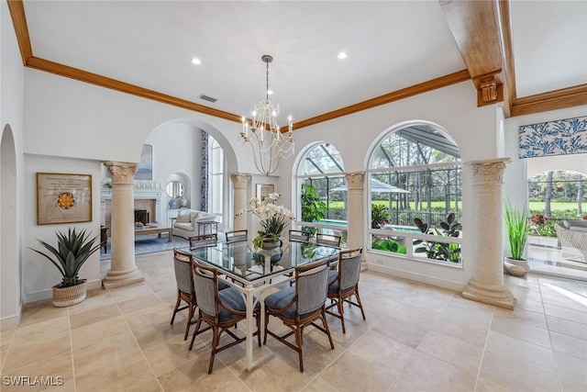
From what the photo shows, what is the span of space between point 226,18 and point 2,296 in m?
3.87

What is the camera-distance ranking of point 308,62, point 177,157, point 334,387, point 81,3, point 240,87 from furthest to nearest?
point 177,157 > point 240,87 > point 308,62 > point 81,3 > point 334,387

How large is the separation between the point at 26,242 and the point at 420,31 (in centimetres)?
565

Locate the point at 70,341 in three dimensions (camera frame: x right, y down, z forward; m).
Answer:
(-2.29, 1.50, 2.38)

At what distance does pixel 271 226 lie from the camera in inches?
127

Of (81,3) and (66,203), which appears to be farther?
(66,203)

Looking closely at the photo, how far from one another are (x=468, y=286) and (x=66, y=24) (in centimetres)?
599

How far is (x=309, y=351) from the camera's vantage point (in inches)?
88.7

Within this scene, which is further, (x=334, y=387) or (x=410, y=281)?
(x=410, y=281)

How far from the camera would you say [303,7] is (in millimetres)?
2211

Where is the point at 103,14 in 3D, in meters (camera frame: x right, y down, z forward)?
(-1.91, -1.82, 2.32)

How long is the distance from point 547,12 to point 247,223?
5.59 meters

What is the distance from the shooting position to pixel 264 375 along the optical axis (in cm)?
195

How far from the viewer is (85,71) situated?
339 centimetres

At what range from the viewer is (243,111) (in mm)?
4969

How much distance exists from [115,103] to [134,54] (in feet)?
3.80

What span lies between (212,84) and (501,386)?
4879 millimetres

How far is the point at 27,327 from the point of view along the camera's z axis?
263 centimetres

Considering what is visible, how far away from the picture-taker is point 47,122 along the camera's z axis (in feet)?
10.6

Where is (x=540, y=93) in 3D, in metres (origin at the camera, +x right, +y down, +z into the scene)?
(4.29, -1.78, 4.03)

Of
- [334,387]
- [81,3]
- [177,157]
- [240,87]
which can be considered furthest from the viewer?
[177,157]

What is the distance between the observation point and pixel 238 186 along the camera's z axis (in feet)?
18.6

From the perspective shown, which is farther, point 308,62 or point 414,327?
point 308,62
